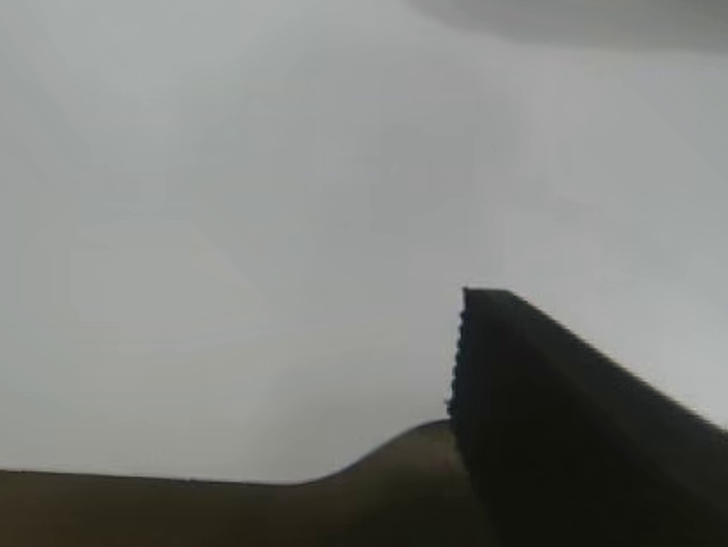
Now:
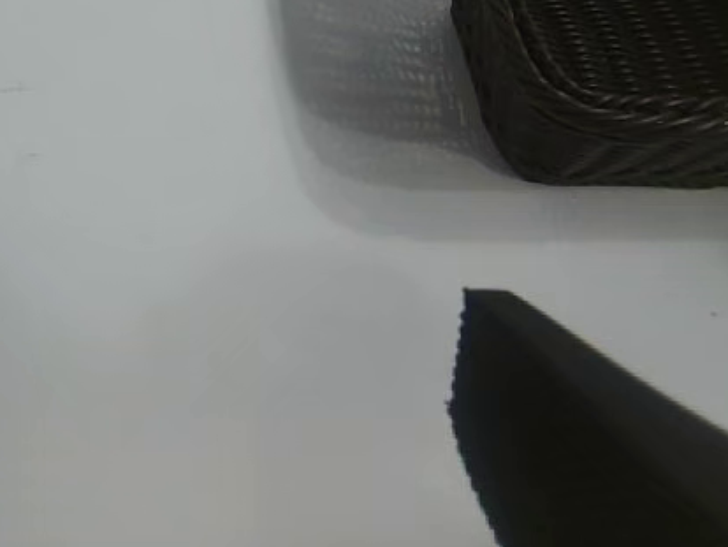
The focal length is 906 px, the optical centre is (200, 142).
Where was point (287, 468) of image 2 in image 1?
[337, 291]
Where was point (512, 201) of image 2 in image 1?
[636, 1]
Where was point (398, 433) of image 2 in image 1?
[462, 263]
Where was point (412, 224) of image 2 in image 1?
[513, 21]
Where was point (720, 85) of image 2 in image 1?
out of view
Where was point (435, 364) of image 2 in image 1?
[514, 190]
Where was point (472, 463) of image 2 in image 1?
on the gripper
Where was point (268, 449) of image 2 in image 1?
[318, 269]
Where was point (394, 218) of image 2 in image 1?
[493, 13]
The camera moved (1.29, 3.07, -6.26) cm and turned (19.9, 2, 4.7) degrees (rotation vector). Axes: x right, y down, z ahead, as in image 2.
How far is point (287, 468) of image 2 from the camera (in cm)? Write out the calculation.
Match in image 1: (337, 291)
Lens distortion: small
Without the rotation = (337, 291) rotated by (-19.9, -2, -4.7) degrees = (347, 634)
Shift in y = 634 - 468 = 166 px
Pixels from centre = 634 - 142 = 492 px
Depth = (focal length · move down - pixels from centre · move ahead) / shift = (906 · 3.07 - 492 · (-6.26)) / 166 = (2781.42 - (-3079.92)) / 166 = 5861.34 / 166 = 35.3 cm
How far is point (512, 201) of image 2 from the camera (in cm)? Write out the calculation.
Match in image 1: (636, 1)
Lens distortion: small
Without the rotation = (636, 1) rotated by (-19.9, -2, -4.7) degrees = (598, 285)
Shift in x = 598 - 512 = 86 px
Pixels from centre = 598 - 200 = 398 px
Depth = (focal length · move right - pixels from centre · move ahead) / shift = (906 · 1.29 - 398 · (-6.26)) / 86 = (1168.74 - (-2491.48)) / 86 = 3660.22 / 86 = 42.6 cm
